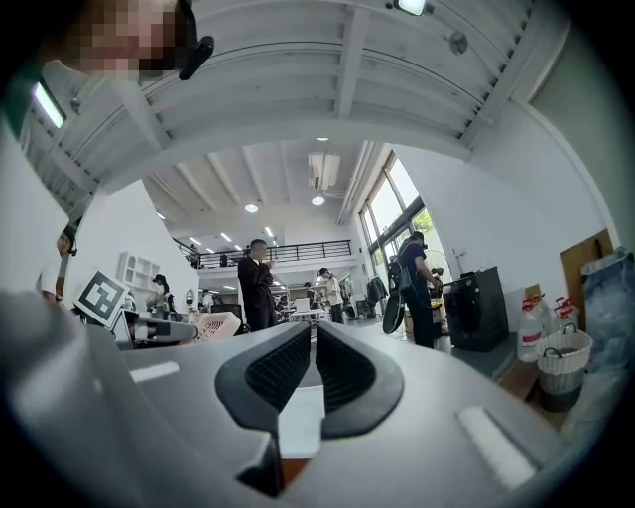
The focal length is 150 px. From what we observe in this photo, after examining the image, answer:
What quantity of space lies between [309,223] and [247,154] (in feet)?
13.290

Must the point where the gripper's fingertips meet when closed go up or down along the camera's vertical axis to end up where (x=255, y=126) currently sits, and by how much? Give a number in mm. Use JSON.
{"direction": "up", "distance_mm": 1121}

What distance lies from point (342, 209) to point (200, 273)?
7.307m

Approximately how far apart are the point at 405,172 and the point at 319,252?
15.242 feet

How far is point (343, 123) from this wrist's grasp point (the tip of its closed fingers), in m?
1.609

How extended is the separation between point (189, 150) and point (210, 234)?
687.1 centimetres

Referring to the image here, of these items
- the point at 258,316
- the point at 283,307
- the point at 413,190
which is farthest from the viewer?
the point at 283,307

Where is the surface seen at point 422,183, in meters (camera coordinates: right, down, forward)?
(2.167, -1.300, 2.516)

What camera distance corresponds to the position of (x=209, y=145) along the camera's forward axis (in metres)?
1.095

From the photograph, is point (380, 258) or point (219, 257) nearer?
point (380, 258)

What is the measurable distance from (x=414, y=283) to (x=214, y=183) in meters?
7.438

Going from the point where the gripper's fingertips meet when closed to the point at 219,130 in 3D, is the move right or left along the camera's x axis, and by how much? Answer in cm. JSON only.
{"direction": "left", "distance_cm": 87.2}

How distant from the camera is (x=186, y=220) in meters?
6.632

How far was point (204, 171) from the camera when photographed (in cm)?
479.6

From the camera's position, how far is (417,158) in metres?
2.467

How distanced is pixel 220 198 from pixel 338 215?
5.894 metres

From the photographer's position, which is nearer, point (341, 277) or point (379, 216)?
point (379, 216)

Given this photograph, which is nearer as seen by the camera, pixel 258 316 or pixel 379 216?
pixel 258 316

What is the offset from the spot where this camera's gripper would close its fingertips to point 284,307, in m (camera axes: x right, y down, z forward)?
(-1.238, 2.354, 5.570)

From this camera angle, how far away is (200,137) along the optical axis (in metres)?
1.004

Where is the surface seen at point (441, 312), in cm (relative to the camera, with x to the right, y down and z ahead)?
(209.1, 108.2, 193.7)

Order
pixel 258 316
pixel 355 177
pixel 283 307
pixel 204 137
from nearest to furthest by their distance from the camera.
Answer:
pixel 204 137 → pixel 258 316 → pixel 355 177 → pixel 283 307

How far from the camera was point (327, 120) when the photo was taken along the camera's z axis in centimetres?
111.2

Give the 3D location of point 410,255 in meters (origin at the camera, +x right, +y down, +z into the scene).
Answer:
(1.022, 0.090, 1.449)

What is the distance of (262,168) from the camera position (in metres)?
5.315

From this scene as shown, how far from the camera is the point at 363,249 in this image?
5.710m

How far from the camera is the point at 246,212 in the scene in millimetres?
7130
